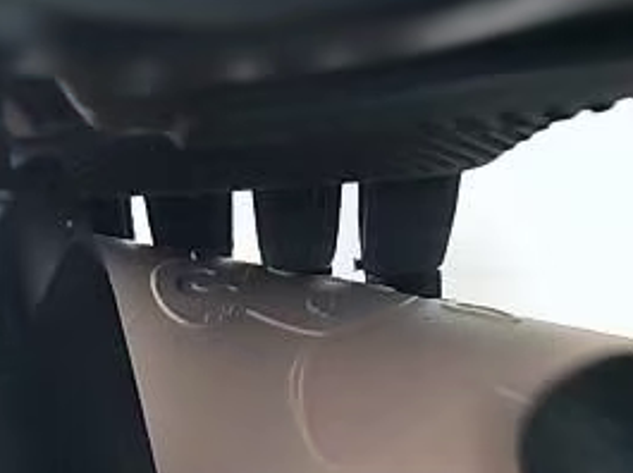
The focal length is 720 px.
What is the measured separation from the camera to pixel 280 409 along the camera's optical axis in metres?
0.09

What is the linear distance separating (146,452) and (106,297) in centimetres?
1.8

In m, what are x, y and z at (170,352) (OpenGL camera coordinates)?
(-0.020, -0.016, -0.098)

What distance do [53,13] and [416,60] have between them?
27mm

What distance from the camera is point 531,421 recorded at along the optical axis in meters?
0.09

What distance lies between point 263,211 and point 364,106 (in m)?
0.07

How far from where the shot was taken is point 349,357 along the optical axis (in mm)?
95

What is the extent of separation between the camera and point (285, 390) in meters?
0.09

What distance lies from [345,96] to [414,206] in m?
0.07

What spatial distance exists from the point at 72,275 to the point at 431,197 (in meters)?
0.08

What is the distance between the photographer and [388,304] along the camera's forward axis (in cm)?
10.3

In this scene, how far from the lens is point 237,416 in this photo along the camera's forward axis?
3.59 inches

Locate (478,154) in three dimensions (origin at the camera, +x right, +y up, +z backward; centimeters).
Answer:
(1.7, 0.9, -8.7)

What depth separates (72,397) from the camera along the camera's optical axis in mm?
60

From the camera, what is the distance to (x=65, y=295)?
62 mm

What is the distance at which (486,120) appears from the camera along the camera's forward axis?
0.07 meters

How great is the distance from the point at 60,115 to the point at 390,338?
0.05m

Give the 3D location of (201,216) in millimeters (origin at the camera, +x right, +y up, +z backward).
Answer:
(-21, 4, -134)
